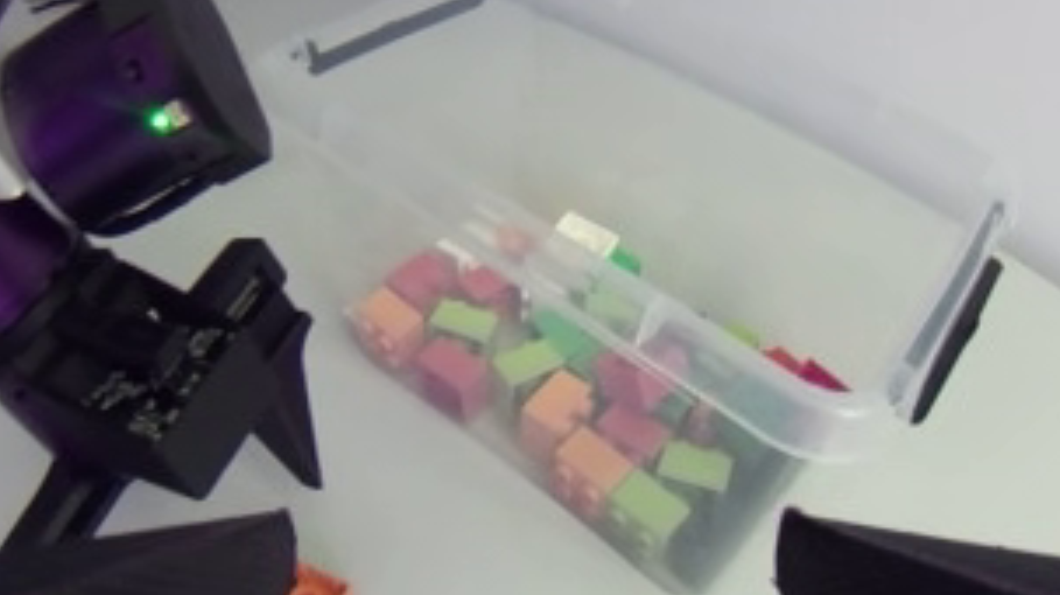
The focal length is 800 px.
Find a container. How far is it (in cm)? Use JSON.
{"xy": [666, 243], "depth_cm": 42.9}
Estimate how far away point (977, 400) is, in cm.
42.9
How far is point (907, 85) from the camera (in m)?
0.537
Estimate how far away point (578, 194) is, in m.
0.453
